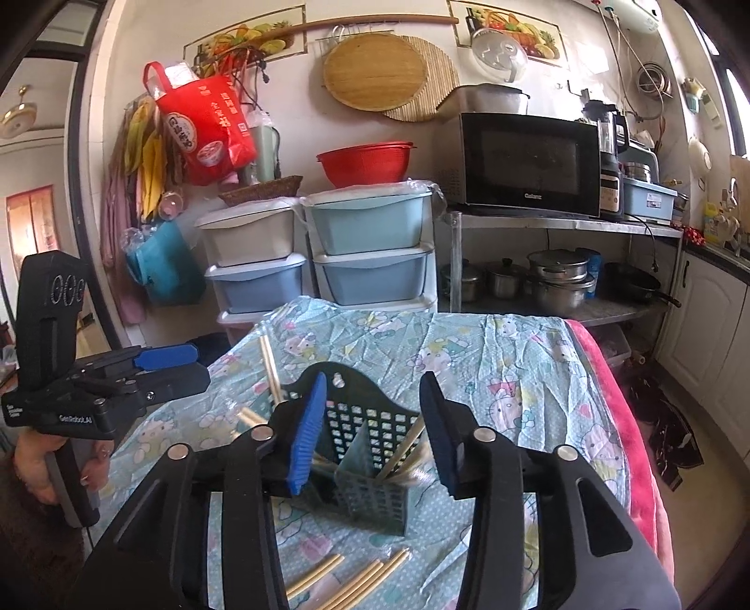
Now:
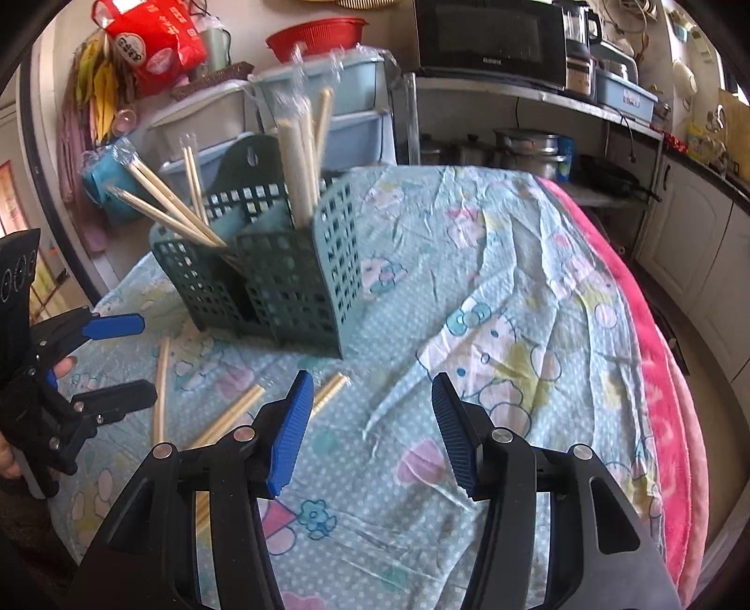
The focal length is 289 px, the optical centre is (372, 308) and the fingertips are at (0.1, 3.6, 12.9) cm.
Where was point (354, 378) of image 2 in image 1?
[414, 552]
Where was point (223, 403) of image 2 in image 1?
[307, 563]
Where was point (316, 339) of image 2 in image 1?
[385, 521]
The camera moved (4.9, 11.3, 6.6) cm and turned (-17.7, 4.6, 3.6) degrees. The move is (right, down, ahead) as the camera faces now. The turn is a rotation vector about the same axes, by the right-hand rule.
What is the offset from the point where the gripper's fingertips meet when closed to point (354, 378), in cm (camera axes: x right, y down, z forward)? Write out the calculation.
Same point in image 1: (414, 552)
Lens distortion: too large to triangulate
Depth ~ 20.7 cm
Right of the camera = (x - centre x) * depth / focal length = (354 - 372) * 20.7 / 289 = -1.3 cm
Down from the camera = (y - centre y) * depth / focal length = (378 - 308) * 20.7 / 289 = 5.0 cm
Offset = (right, down, depth) - fingertips = (-1.3, 5.0, 20.7) - (0.1, 3.6, 12.9) = (-1.4, 1.4, 7.8) cm
Would closing now pinch that exact spot? no
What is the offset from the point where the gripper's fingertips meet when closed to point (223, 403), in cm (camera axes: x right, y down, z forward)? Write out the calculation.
Same point in image 1: (307, 563)
Lens distortion: too large to triangulate
Depth ~ 19.8 cm
Right of the camera ~ -11.8 cm
Down from the camera ~ 7.5 cm
Offset = (right, down, depth) - fingertips = (-11.8, 7.5, 19.8) - (0.1, 3.6, 12.9) = (-11.9, 3.9, 6.9) cm
Would closing now pinch that exact spot? no
